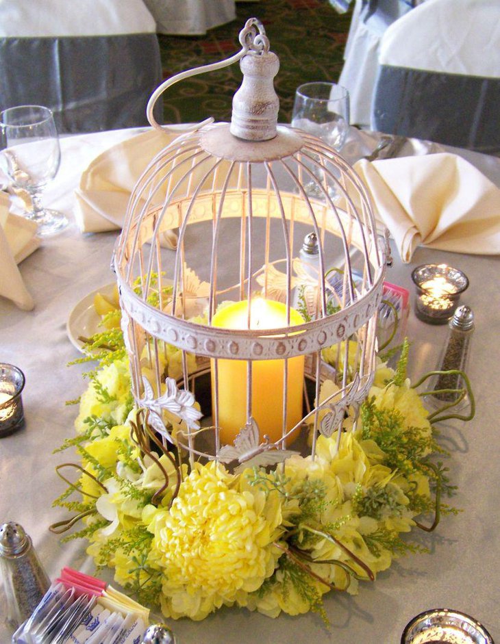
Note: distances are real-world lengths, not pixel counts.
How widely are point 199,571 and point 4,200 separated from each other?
711mm

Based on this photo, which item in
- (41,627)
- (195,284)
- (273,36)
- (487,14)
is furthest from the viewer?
(273,36)

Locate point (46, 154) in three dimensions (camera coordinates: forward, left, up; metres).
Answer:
(1.12, 0.34, 0.28)

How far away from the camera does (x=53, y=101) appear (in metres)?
2.16

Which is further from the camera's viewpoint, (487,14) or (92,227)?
(487,14)

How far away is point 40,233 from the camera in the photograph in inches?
44.8

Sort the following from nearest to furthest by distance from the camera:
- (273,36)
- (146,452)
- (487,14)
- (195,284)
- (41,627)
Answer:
(41,627)
(146,452)
(195,284)
(487,14)
(273,36)

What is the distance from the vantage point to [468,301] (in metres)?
1.03

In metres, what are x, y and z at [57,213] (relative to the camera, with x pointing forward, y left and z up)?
(1.18, 0.34, 0.19)

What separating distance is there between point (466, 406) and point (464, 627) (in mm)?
333

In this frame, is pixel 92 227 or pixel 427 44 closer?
pixel 92 227

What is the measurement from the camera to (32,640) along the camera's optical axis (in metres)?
0.54

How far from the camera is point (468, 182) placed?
3.68 ft

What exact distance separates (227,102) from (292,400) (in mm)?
2530

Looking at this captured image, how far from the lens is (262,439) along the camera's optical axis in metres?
0.75

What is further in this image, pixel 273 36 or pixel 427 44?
pixel 273 36

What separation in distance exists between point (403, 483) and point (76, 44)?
1.87 meters

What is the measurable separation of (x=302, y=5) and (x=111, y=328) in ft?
13.1

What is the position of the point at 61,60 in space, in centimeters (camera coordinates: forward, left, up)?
(209, 60, 83)

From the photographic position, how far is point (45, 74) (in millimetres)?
2104

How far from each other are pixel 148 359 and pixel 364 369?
25 centimetres

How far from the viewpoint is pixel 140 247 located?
71cm

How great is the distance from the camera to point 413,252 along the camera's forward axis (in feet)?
3.63
